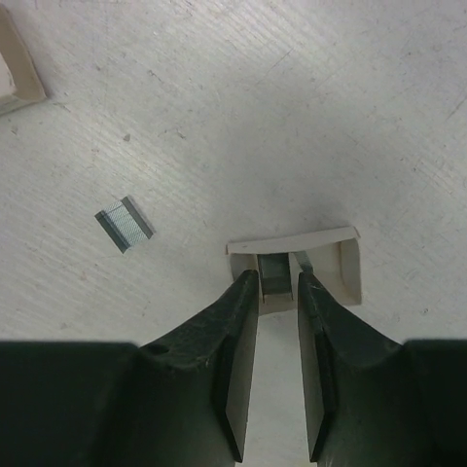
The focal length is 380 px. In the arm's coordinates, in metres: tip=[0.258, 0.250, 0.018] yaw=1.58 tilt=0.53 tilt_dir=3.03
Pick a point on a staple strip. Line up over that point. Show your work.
Staple strip: at (275, 267)
Going straight down, the gripper lands at: (275, 266)
Error right in the image ≈ 0.000 m
Error up in the image ≈ 0.000 m
Image right, in the arm's axes = (cos(yaw), sin(yaw)) = (cos(1.58), sin(1.58)) = (-0.009, 1.000)
Image up, in the arm's axes = (-sin(yaw), cos(yaw)) = (-1.000, -0.009)
Move = error right × image right + error up × image up = 0.000 × (-0.009, 1.000) + 0.000 × (-1.000, -0.009) = (0.000, 0.000) m
Goal = tip + move = (0.258, 0.250) + (0.000, 0.000) = (0.258, 0.250) m
Length of the move = √(0.000² + 0.000²) = 0.000 m
Lined up before the move (within 0.02 m)? 0.000 < 0.02, so yes
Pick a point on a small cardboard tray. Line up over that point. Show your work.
Small cardboard tray: at (347, 268)
Going straight down, the gripper lands at: (275, 266)
Error right in the image ≈ 0.030 m
Error up in the image ≈ 0.000 m
Image right, in the arm's axes = (cos(yaw), sin(yaw)) = (cos(1.58), sin(1.58)) = (-0.009, 1.000)
Image up, in the arm's axes = (-sin(yaw), cos(yaw)) = (-1.000, -0.009)
Move = error right × image right + error up × image up = 0.030 × (-0.009, 1.000) + 0.000 × (-1.000, -0.009) = (0.000, 0.030) m
Goal = tip + move = (0.258, 0.250) + (0.000, 0.030) = (0.258, 0.280) m
Length of the move = √(0.000² + 0.030²) = 0.030 m
Lined up before the move (within 0.02 m)? 0.030 ≥ 0.02, so no
